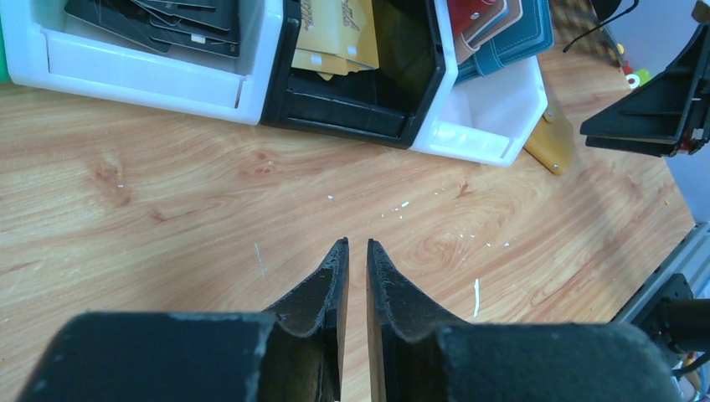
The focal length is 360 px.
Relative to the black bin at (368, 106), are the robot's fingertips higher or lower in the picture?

Lower

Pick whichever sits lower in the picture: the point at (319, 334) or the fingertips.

The point at (319, 334)

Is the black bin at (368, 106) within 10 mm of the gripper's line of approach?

No

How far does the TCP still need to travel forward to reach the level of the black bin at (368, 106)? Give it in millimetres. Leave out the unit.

137

